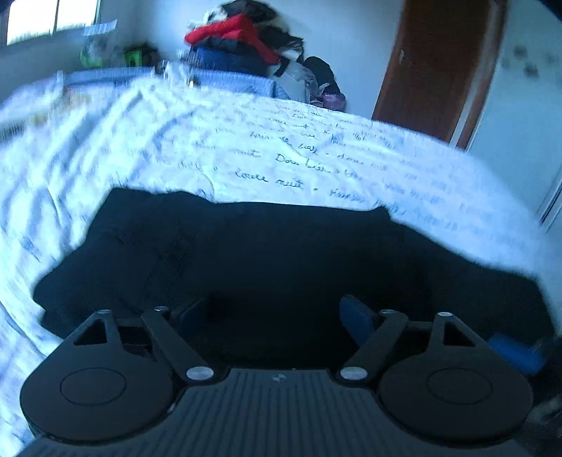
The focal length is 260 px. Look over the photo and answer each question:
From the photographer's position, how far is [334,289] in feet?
0.635

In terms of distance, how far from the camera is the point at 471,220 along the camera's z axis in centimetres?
34.4

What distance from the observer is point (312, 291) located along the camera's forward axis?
0.618 ft

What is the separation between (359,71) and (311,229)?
253.2 centimetres

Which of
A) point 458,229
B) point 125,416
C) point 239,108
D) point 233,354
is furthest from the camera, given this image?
point 239,108

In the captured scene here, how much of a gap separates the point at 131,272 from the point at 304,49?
258.2cm

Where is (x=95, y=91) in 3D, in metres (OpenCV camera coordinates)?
(-0.721, -0.576, 0.711)

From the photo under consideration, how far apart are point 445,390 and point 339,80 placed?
267.1 cm

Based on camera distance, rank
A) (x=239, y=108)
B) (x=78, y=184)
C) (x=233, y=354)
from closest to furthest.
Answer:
(x=233, y=354) < (x=78, y=184) < (x=239, y=108)

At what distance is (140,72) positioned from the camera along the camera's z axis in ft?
3.038

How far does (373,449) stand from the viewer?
0.038m

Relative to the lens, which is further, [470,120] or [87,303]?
[470,120]

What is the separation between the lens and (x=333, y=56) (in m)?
2.009

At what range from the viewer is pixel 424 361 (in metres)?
0.060

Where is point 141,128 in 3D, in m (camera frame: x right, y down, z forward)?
(-0.244, -0.196, 0.388)

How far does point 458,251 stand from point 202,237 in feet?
0.948

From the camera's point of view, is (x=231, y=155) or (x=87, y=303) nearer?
(x=87, y=303)

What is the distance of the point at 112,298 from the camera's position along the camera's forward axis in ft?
0.493

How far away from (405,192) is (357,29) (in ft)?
7.954

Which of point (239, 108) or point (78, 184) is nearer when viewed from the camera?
point (78, 184)

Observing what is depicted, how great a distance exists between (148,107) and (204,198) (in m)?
0.412

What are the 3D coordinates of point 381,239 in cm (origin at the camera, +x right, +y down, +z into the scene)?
(10.0, 0.0, 24.9)

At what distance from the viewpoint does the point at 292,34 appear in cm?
190.5
